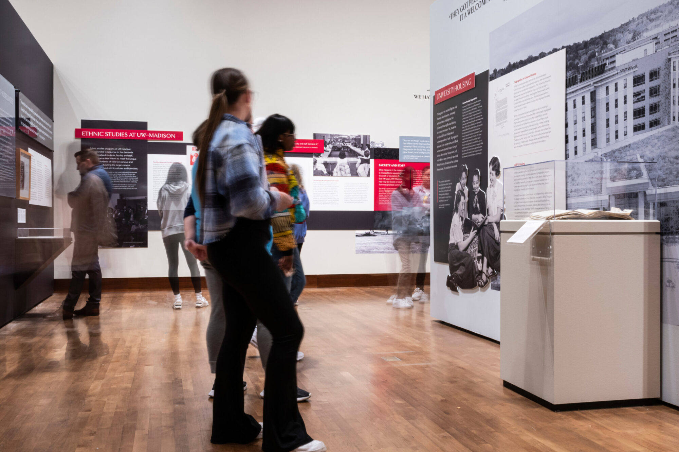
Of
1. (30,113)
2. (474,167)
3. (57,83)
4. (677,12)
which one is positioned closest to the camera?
(677,12)

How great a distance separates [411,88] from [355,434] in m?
7.19

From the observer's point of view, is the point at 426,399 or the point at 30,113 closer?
the point at 426,399

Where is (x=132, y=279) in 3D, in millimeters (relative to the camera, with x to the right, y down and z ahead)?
(-2999, 780, 7820)

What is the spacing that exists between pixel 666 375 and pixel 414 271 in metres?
4.02

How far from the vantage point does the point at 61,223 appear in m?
7.25

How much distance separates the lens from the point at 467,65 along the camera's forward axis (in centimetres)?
473

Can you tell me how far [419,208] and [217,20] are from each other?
423 cm

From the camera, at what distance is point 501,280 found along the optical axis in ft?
10.2

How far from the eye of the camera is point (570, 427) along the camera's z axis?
2416mm

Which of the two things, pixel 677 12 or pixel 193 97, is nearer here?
pixel 677 12

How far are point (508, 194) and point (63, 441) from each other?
8.42ft

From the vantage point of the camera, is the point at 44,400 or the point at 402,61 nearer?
the point at 44,400

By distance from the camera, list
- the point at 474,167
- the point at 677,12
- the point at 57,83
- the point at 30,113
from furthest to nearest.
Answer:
1. the point at 57,83
2. the point at 30,113
3. the point at 474,167
4. the point at 677,12

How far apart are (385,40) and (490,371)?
21.3 ft

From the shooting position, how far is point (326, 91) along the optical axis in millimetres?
8422

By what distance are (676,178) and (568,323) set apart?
92 cm

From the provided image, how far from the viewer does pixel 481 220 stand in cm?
441

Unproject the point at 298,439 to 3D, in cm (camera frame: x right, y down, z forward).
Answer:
(-15, 80, 203)

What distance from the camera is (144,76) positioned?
7.88 metres

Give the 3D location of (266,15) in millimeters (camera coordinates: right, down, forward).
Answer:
(-1112, -3207, 8242)

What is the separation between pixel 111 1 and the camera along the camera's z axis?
7.77m

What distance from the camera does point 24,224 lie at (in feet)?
18.8
